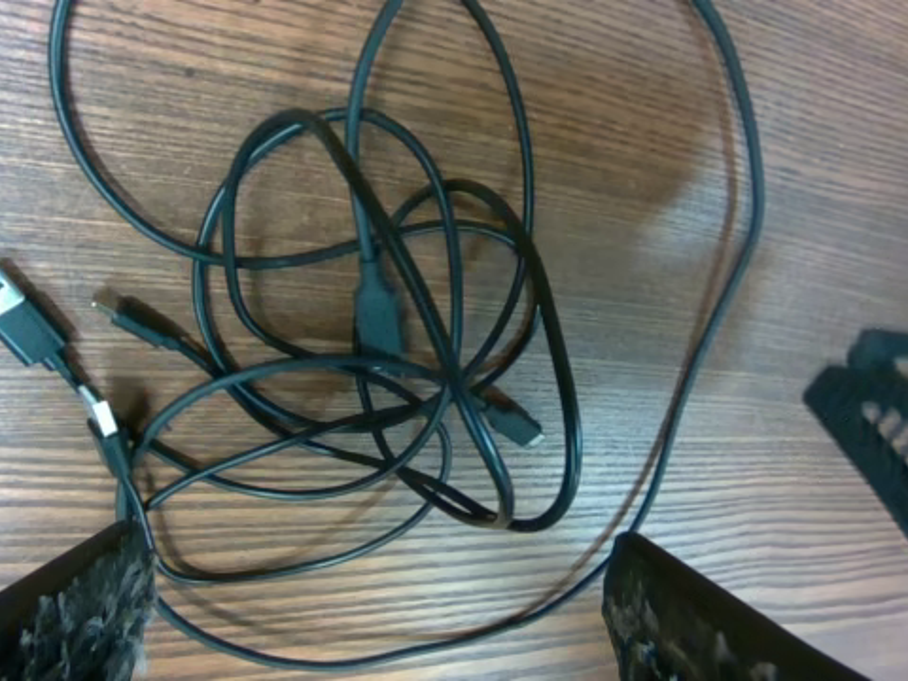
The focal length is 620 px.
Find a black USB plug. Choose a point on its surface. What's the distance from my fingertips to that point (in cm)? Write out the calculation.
Where the fingertips would meet: at (381, 559), depth ≈ 9.5 cm
Black USB plug: at (17, 320), depth ≈ 17.1 cm
Ahead = object depth - fingertip depth = 17.1 - 9.5 = 7.6 cm
Right of the fingertips ≈ -10.3 cm
Down from the fingertips ≈ -4.0 cm
Distance = √(ahead² + right² + down²) = √(7.6² + (-10.3)² + (-4.0)²) = 13.4 cm
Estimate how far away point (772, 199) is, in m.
0.252
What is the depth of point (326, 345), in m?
0.212
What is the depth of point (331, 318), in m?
0.209
